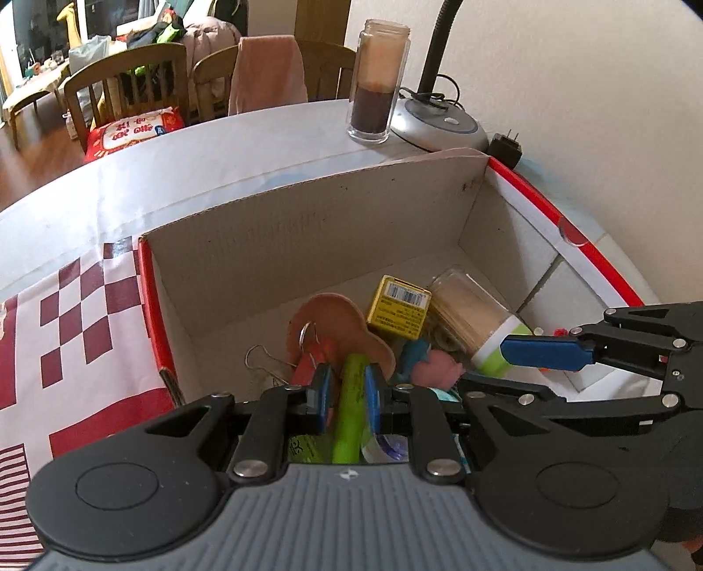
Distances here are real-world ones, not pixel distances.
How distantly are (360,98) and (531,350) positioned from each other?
37.4cm

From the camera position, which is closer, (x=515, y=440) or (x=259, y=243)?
(x=515, y=440)

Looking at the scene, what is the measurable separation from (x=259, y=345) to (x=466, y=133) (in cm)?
42.9

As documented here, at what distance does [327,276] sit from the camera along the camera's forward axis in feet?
0.856

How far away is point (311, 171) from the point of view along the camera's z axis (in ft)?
1.218

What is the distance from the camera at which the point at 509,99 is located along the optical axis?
0.516 m

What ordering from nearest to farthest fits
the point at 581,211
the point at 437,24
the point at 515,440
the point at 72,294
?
the point at 515,440 → the point at 72,294 → the point at 437,24 → the point at 581,211

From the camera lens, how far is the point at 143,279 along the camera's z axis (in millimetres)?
138

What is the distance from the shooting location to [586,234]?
398 millimetres

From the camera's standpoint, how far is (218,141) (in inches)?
15.46

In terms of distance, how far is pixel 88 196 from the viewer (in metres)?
0.309

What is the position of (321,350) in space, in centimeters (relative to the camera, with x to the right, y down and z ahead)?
(-1.6, 3.6, 20.1)

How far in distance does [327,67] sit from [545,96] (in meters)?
0.582

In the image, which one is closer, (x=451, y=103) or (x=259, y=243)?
(x=259, y=243)

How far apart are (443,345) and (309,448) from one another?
11.2cm

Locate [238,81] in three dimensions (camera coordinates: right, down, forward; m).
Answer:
(-0.274, -0.535, 0.675)

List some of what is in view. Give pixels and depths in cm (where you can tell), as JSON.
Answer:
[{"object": "open red-edged cardboard box", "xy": [308, 229], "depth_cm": 21.6}, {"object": "glass jar", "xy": [378, 84]}, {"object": "slim lime-green plastic marker", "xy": [349, 413], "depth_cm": 18.8}]

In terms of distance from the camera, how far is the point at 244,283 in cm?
22.0
